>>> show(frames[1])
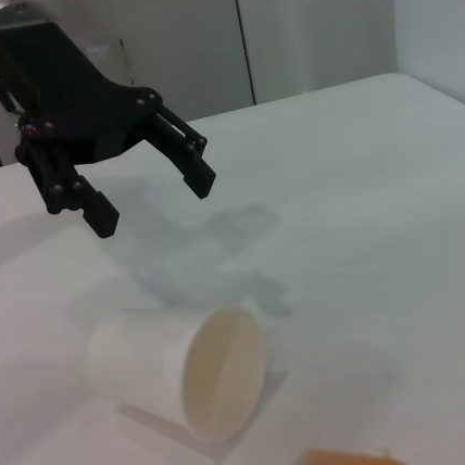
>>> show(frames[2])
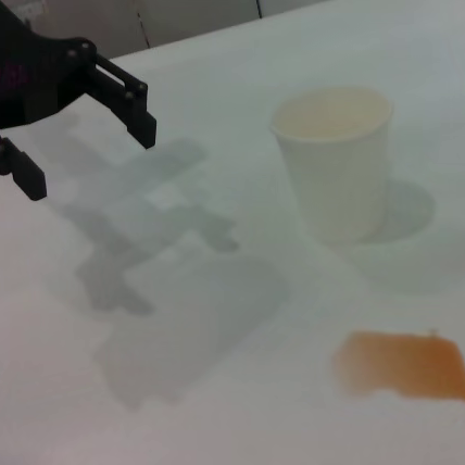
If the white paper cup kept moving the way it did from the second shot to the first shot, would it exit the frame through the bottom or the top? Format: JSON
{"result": "the bottom"}
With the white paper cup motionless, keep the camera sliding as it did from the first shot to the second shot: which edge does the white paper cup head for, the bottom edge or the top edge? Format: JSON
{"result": "the top edge"}
